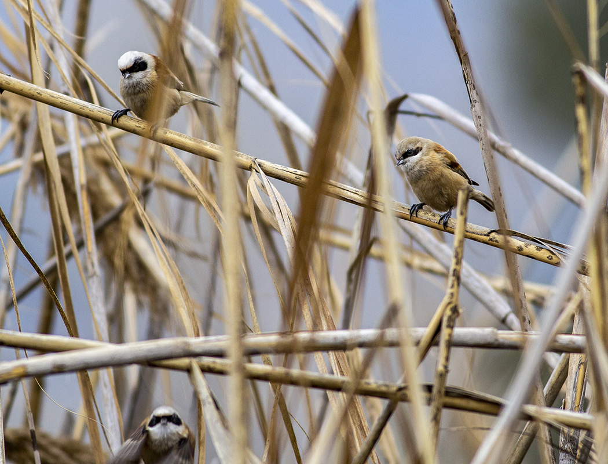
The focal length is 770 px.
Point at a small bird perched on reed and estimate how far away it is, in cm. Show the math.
Position in the image: (150, 87)
Opposite edges: (118, 65), (218, 106)
Size in the image = sqrt((218 - 118)**2 + (106 - 65)**2) = 108 px
True size ~ 8.7 cm
Distance from the camera = focal length * true size / size in the image = 770 * 8.7 / 108 = 62.0 cm
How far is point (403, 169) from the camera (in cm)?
68.6
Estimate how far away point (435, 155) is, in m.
0.670
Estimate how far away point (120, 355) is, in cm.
34.7
